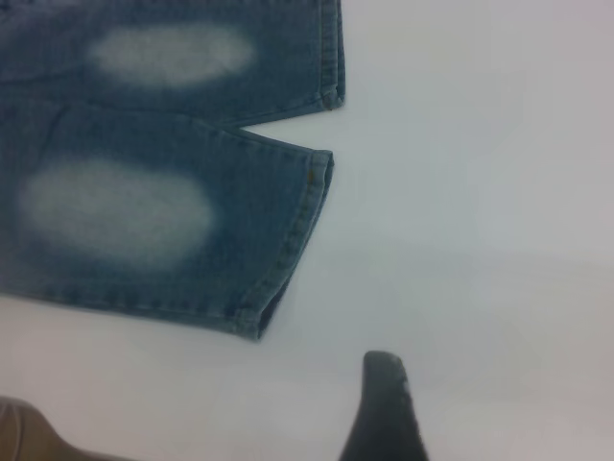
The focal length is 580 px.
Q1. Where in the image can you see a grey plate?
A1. I can't find the grey plate in this picture.

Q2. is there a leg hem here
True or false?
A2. True

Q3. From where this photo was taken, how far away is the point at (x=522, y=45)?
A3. 23.3 inches

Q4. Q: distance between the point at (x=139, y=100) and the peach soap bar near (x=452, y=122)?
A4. There isn't a peach soap bar in this view.

